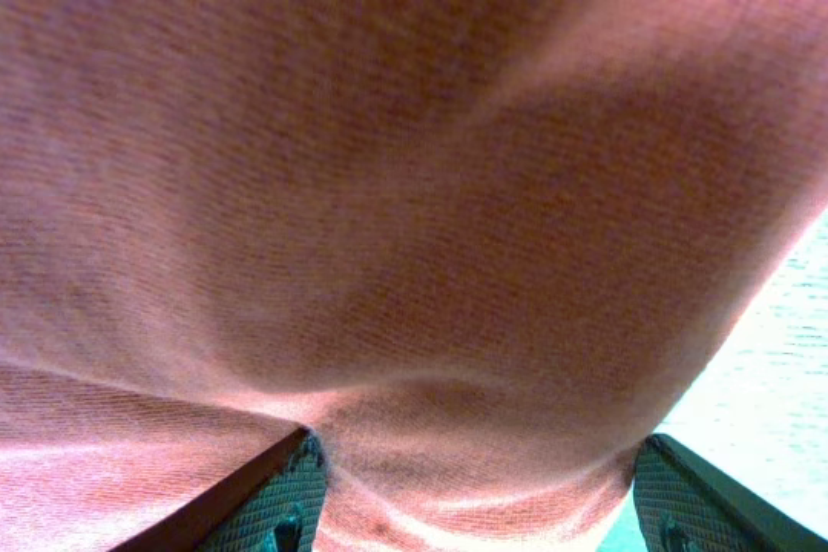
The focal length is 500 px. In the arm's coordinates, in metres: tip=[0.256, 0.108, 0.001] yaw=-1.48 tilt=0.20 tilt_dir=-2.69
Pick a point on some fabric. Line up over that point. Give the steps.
Fabric: pixel (408, 227)
Where the gripper would land: (477, 433)
Gap right in the image ~ -0.010 m
Gap up in the image ~ 0.044 m
Image right, in the arm's axes = (cos(yaw), sin(yaw)) = (cos(-1.48), sin(-1.48)) = (0.091, -0.996)
Image up, in the arm's axes = (-sin(yaw), cos(yaw)) = (0.996, 0.091)
Move = gap right * image right + gap up * image up = -0.010 * (0.091, -0.996) + 0.044 * (0.996, 0.091) = (0.043, 0.014) m
Goal = tip + move = (0.256, 0.108) + (0.043, 0.014) = (0.299, 0.122) m
Distance to move = sqrt(0.043**2 + 0.014**2) = 0.045 m
Lined up to begin with (within 0.02 m)? 0.045 >= 0.02, so no
